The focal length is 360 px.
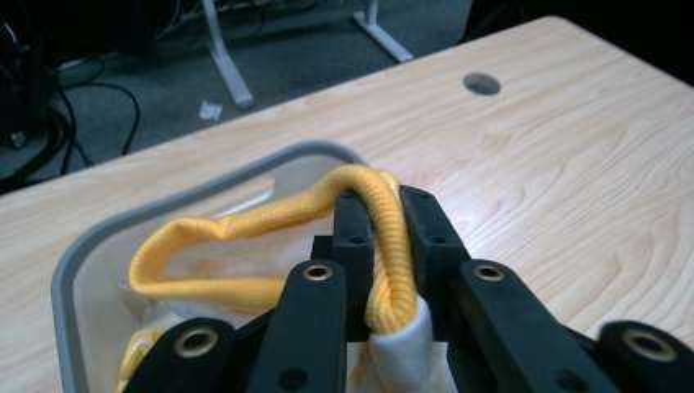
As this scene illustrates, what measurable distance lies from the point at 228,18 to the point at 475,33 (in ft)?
3.759

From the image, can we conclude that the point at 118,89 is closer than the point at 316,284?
No

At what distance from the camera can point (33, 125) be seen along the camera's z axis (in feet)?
3.857

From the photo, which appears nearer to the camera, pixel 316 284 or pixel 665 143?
pixel 316 284

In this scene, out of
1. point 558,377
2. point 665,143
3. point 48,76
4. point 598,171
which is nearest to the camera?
point 558,377

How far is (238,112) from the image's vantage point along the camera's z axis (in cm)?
132.1

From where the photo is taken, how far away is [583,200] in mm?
349

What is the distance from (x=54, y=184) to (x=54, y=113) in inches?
48.12

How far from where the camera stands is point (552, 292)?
29.1cm

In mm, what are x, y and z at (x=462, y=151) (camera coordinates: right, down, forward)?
(126, -48, 383)

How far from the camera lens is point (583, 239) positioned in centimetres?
32.2

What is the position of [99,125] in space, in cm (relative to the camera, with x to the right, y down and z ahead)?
(-87.0, -24.9, 124.0)

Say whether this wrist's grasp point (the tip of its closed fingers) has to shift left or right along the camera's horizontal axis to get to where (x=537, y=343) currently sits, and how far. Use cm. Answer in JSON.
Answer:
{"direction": "right", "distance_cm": 1.8}

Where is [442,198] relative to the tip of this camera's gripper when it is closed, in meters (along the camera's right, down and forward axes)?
(0.084, -0.004, 0.231)

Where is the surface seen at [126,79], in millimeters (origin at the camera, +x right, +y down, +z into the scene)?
(-865, -461, 1391)

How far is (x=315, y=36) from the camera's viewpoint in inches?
65.40

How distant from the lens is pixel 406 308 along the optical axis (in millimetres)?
78

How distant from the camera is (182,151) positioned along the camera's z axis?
1.185ft

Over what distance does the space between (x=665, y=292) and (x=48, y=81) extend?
1.773 metres

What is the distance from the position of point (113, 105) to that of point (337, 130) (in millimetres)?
1269

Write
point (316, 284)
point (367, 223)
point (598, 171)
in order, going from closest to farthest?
point (316, 284), point (367, 223), point (598, 171)

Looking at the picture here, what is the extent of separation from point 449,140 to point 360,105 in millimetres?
110

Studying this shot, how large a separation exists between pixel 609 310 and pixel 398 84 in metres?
0.321

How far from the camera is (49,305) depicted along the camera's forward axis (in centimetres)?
26.3

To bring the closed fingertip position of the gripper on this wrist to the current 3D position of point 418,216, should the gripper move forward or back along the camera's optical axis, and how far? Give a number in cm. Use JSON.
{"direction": "back", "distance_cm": 2.2}

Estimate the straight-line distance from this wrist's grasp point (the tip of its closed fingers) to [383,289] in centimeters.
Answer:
3.4

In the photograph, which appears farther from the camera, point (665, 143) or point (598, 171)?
point (665, 143)
